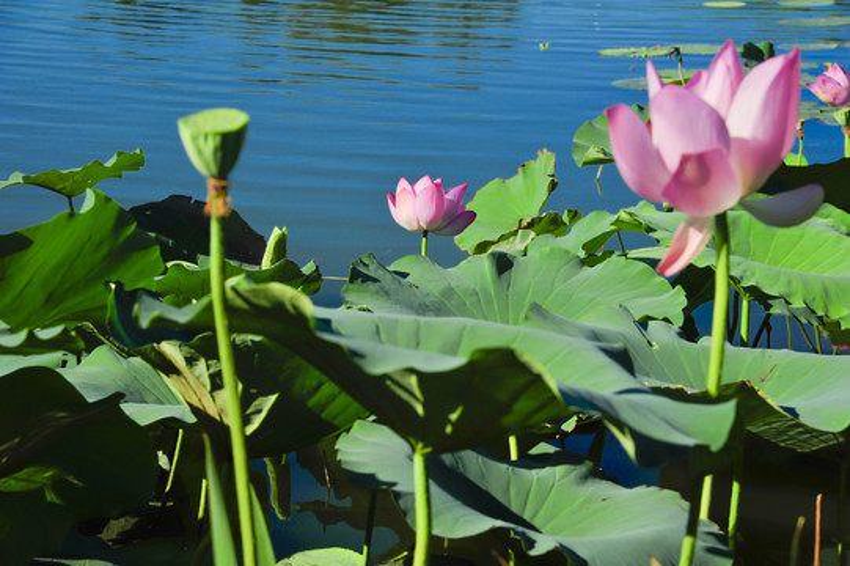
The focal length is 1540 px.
Query: Measure how far the large pink lotus blossom at [715, 145] and the green lotus stem at [720, 305] are from each other.
Result: 0.16 m
Query: what is distance of the large pink lotus blossom at [715, 145] to the camera
Result: 1.49 m
Query: Out of the large green lotus leaf at [398, 376] and pixel [134, 370], which one is the farther away?
Result: pixel [134, 370]
Query: Okay, pixel [19, 401] versus the green lotus stem at [720, 305]: which one's closer to the camera?
Result: the green lotus stem at [720, 305]
Query: From the camera's point of view, is pixel [137, 428] more than 4.8 m away? Return a boolean.
Result: false
Query: Now find how far the large green lotus leaf at [398, 376] is from pixel [534, 340].
Result: 0.23 m
Query: does pixel [534, 340] exceed 4 m in distance from the camera
Return a boolean.
Result: false
